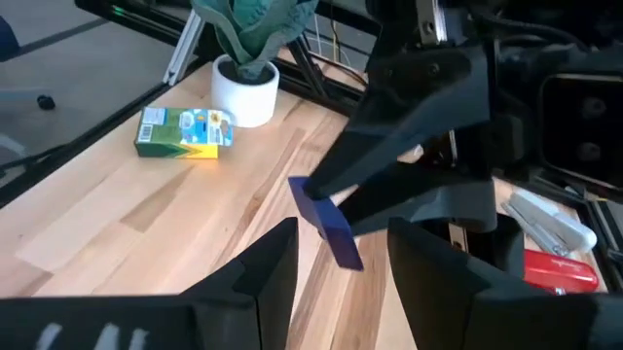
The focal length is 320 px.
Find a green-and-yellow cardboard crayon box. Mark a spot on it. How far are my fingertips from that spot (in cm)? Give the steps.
Where the fingertips would meet: at (348, 229), depth ≈ 10.9 cm
Green-and-yellow cardboard crayon box: at (182, 132), depth ≈ 40.4 cm
Ahead = object depth − fingertip depth = 40.4 − 10.9 = 29.5 cm
Right of the fingertips ≈ -18.5 cm
Down from the fingertips ≈ -7.4 cm
Distance = √(ahead² + right² + down²) = √(29.5² + (-18.5)² + (-7.4)²) = 35.6 cm
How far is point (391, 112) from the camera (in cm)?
11.7
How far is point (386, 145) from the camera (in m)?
0.111
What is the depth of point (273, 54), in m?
0.411
